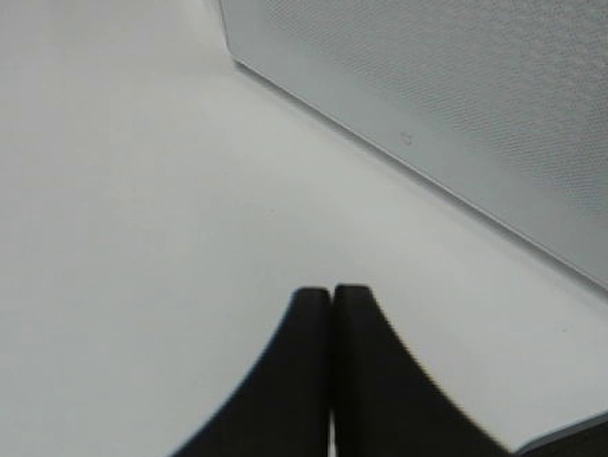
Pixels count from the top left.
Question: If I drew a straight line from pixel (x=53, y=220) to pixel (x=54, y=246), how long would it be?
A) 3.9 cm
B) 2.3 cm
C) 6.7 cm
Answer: B

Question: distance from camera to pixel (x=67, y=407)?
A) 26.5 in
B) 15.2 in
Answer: B

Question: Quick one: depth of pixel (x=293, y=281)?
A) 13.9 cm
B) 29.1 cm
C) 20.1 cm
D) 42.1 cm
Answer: D

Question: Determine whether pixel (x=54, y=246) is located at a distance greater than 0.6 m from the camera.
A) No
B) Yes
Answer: A

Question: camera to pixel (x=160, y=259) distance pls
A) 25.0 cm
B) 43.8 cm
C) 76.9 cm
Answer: B

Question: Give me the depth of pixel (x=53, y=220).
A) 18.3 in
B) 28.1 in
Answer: A

